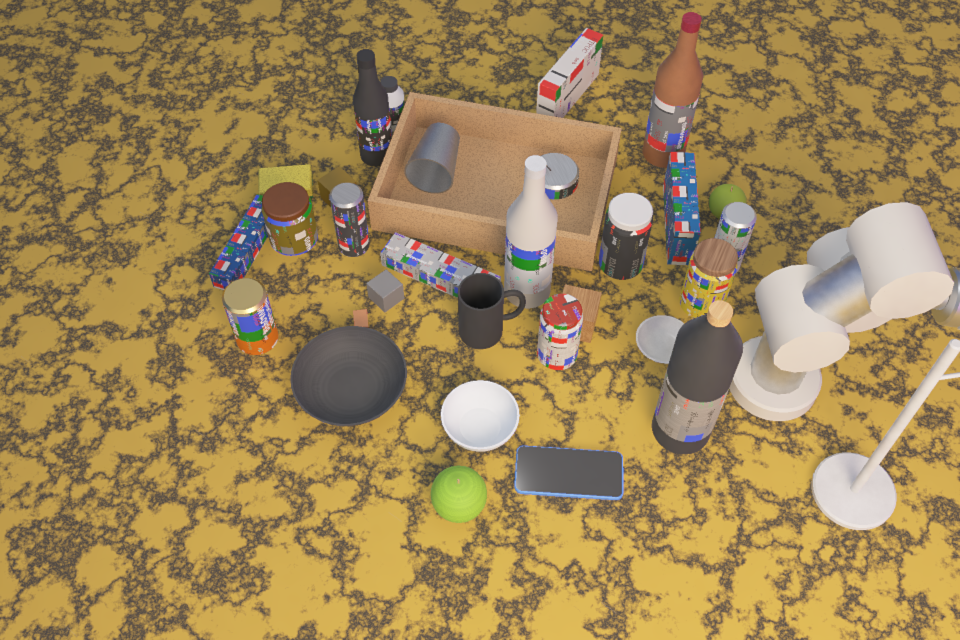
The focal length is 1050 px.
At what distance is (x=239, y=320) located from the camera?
1555mm

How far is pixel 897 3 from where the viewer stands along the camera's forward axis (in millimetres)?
2112

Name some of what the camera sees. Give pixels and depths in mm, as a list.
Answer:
- box (681, 208): 1695 mm
- bottle (530, 238): 1541 mm

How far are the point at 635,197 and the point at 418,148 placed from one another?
0.391 metres

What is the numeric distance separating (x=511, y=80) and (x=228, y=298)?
0.744 m

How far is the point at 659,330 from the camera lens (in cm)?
166.0

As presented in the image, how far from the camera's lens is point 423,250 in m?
1.712

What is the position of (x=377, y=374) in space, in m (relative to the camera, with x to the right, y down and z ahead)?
(-0.158, 0.084, 1.615)

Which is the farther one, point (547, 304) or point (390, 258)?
point (390, 258)

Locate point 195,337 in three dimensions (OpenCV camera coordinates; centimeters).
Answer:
(-45.0, 2.8, 165.8)

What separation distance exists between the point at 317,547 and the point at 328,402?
0.230 m

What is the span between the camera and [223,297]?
5.095 feet

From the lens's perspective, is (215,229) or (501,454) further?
(215,229)

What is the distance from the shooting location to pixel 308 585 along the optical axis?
1432mm

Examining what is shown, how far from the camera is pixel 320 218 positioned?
5.888ft

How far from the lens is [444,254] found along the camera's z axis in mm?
1707

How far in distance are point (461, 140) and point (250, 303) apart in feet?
1.810

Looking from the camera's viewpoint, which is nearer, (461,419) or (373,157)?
(461,419)
